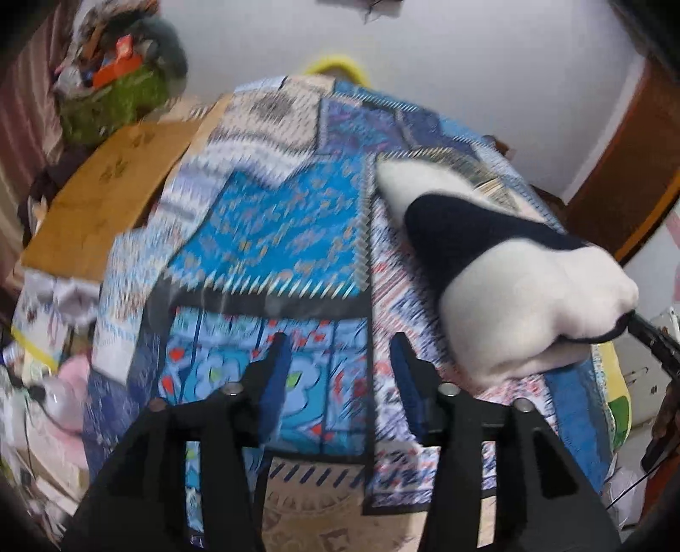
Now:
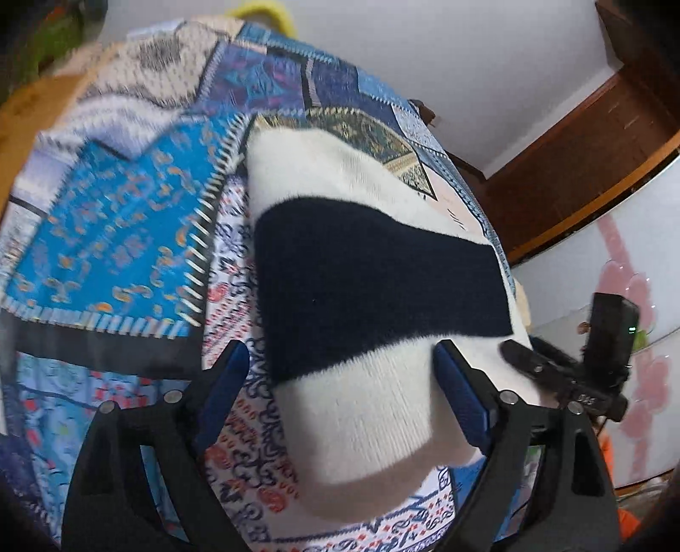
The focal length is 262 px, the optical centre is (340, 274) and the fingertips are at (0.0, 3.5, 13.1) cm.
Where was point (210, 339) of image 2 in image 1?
[377, 295]
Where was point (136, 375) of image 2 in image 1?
[314, 320]
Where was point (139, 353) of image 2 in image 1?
[318, 305]
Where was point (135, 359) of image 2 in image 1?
[312, 310]
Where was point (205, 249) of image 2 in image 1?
[366, 240]
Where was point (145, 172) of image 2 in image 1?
[307, 190]
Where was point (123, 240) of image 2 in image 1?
[299, 233]
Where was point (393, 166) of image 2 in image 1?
[483, 188]
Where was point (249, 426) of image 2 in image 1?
[412, 343]
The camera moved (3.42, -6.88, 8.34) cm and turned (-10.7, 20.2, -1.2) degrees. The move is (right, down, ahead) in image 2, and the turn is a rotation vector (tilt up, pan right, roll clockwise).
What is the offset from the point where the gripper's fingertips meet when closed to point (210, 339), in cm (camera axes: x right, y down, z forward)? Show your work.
Same point in image 1: (377, 295)
Lens distortion: too large to triangulate
Estimated depth ≈ 15.3 cm
Right of the camera ≈ -8.6 cm
Down from the camera ≈ 4.3 cm
Offset = (right, down, depth) − fingertips = (-8.6, 4.3, 15.3) − (0.0, 3.5, 13.1) = (-8.6, 0.8, 2.2) cm
Between the fingers? no
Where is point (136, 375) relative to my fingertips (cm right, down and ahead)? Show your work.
Same point in image 1: (314, 320)
Lens distortion: too large to triangulate
Estimated depth ≈ 12.5 cm
Right of the camera ≈ -13.7 cm
Down from the camera ≈ 6.8 cm
Offset = (right, down, depth) − fingertips = (-13.7, 6.8, 12.5) − (0.0, 3.5, 13.1) = (-13.7, 3.3, -0.6) cm
Between the fingers? no
